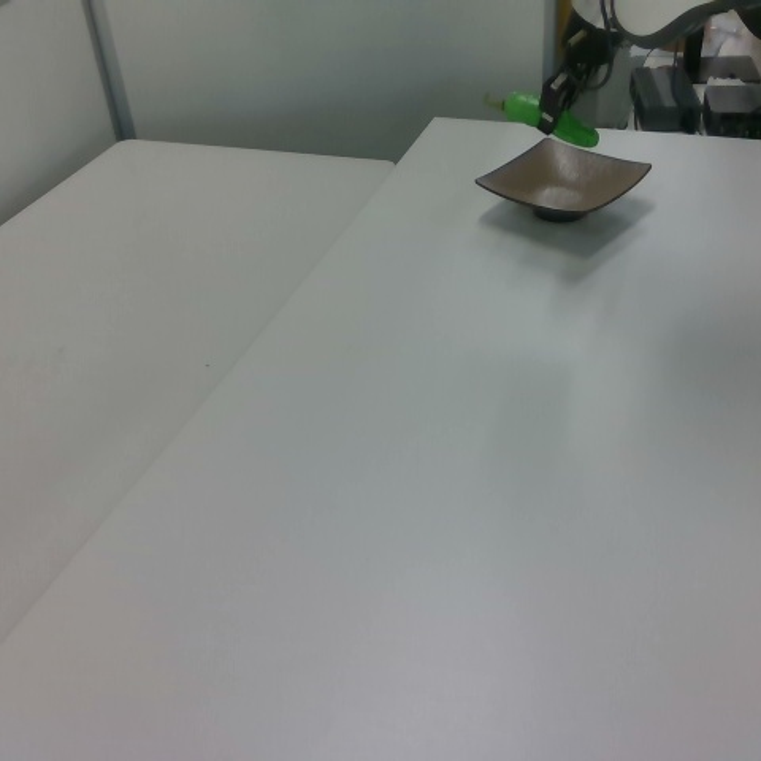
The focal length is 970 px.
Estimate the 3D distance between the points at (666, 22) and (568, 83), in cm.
24.0
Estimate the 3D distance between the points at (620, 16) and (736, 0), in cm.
12.5
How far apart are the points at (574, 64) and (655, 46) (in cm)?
18.6
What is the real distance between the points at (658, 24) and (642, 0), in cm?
3.0
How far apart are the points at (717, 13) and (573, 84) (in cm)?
28.8
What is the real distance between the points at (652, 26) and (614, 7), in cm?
5.2
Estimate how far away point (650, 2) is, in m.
1.03
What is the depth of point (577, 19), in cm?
121.8
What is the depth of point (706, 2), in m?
1.01
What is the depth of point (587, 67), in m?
1.28
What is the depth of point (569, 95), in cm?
129.4
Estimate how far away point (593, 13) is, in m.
1.18
